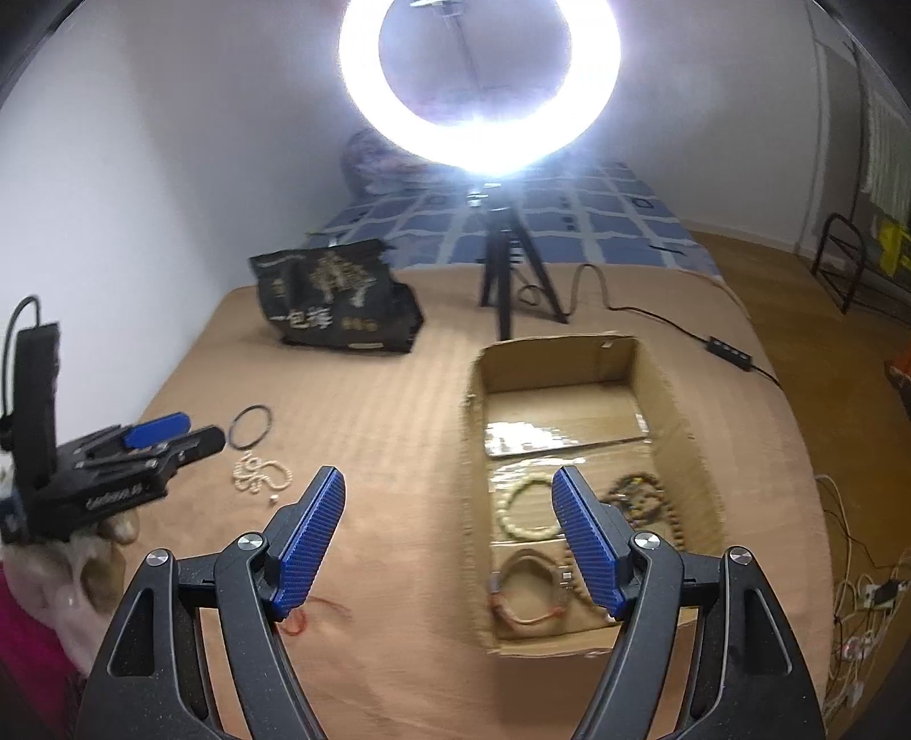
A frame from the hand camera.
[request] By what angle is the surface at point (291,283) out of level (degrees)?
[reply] ~80 degrees
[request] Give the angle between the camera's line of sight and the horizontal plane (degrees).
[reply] ~43 degrees
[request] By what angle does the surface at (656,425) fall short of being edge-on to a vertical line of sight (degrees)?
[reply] ~11 degrees
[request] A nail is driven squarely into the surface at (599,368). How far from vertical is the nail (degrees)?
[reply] ~85 degrees
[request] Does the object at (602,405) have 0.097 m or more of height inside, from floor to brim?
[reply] nope
